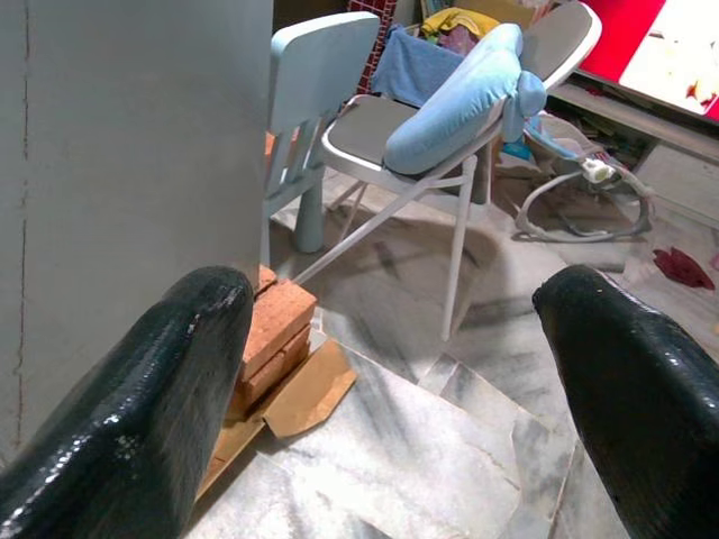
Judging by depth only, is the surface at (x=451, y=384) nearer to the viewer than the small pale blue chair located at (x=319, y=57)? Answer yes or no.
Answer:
No
